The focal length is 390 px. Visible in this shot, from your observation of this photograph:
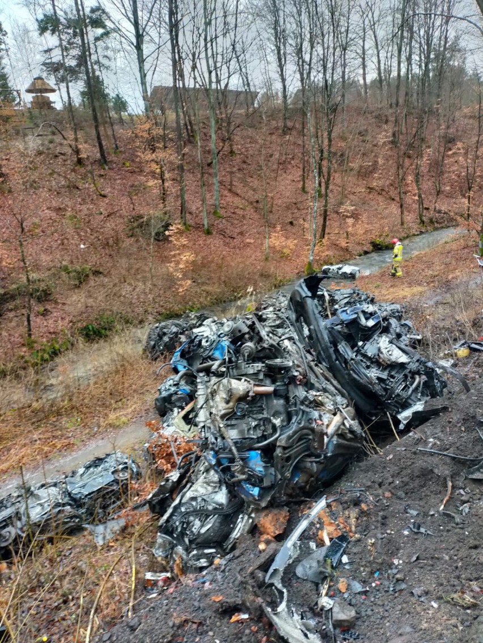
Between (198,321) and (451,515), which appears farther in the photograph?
(198,321)

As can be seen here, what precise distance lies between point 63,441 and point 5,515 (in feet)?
8.05

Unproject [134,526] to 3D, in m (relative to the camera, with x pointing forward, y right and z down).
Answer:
(4.60, -1.27, 2.44)

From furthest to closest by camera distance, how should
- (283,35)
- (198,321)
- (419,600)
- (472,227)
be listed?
(283,35) > (472,227) > (198,321) > (419,600)

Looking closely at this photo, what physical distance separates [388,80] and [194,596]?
40.3 meters

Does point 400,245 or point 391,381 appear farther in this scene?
point 400,245

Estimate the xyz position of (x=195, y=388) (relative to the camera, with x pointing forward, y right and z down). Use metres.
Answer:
(6.66, -0.79, 1.16)

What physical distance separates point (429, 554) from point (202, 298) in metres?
12.2

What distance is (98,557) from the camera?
416cm

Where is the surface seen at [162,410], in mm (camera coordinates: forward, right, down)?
(7246, -1470, 1672)

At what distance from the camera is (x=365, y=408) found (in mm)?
5215

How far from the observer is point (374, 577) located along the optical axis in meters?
2.89

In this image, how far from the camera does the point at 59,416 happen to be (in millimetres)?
7965

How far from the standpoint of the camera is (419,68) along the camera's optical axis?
893 inches

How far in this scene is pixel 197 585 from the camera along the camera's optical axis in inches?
128

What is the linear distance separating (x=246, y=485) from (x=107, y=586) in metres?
1.61

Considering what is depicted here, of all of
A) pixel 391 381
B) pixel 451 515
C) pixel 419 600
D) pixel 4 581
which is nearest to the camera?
pixel 419 600

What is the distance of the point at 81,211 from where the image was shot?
17344mm

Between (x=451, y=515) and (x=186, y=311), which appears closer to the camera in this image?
(x=451, y=515)

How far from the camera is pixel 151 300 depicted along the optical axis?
45.6ft

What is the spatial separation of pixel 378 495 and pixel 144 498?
9.30ft

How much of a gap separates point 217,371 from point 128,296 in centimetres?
919

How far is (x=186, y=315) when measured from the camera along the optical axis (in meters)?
13.1
